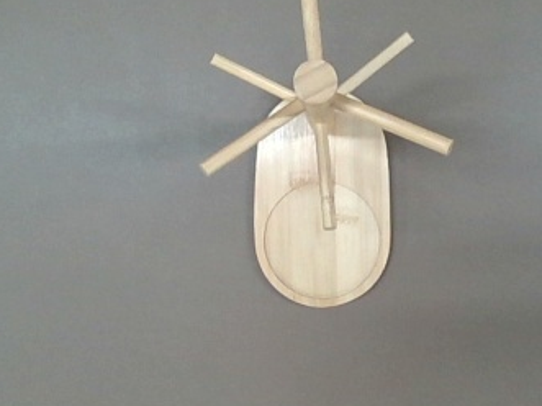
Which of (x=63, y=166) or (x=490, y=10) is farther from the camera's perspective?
(x=63, y=166)

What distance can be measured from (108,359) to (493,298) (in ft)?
1.348

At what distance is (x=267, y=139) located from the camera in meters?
0.642

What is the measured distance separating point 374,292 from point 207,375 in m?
0.198

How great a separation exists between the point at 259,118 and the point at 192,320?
0.221m

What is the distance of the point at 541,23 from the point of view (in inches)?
24.50

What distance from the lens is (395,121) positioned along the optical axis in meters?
0.378

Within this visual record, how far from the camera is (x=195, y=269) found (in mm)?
667

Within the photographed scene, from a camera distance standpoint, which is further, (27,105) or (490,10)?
(27,105)

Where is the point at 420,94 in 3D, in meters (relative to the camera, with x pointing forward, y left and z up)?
(0.637, -0.150, 0.109)

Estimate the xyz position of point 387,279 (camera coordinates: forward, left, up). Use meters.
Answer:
(0.649, -0.121, -0.079)

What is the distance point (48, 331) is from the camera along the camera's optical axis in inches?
26.97

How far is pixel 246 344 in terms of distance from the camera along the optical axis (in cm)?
66.6

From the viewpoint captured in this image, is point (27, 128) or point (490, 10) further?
point (27, 128)

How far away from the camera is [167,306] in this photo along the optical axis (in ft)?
2.205

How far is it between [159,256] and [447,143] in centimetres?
38.9

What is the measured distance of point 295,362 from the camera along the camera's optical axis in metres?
0.662

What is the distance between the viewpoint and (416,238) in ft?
2.113

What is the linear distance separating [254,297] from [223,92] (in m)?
0.213

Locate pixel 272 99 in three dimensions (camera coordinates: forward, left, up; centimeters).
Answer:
(65.1, -0.2, 10.5)

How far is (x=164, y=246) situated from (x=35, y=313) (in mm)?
158
